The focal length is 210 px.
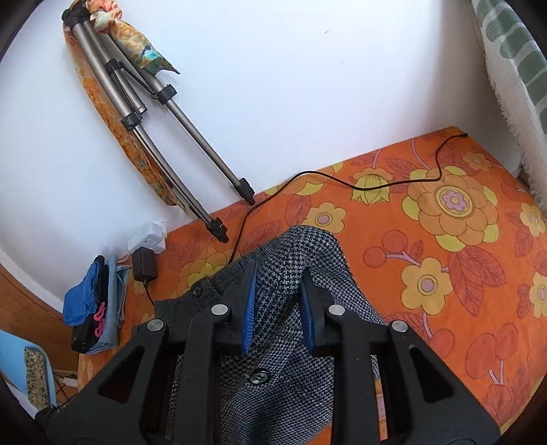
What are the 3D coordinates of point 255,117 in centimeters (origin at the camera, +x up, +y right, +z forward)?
(15.1, -2.8, 29.9)

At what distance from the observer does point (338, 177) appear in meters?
0.346

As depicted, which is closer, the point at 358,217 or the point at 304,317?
the point at 304,317

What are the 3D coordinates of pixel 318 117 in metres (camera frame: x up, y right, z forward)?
(0.158, 0.072, 0.308)

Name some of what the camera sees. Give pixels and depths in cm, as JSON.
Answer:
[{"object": "orange flowered bedspread", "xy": [427, 240], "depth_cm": 21.2}]

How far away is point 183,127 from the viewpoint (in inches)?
11.48

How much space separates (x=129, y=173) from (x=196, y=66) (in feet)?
0.774

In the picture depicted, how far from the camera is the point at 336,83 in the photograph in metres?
0.266

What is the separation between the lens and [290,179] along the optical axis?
0.380 metres

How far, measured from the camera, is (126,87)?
0.614 ft

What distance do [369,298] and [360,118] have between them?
0.281 m

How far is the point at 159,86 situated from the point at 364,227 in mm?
343

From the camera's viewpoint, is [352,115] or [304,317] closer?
[304,317]

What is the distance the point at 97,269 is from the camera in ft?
1.197

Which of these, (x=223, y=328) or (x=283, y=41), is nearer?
(x=223, y=328)

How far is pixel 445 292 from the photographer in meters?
0.164

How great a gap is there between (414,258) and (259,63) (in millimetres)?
327

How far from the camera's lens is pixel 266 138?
0.328 m
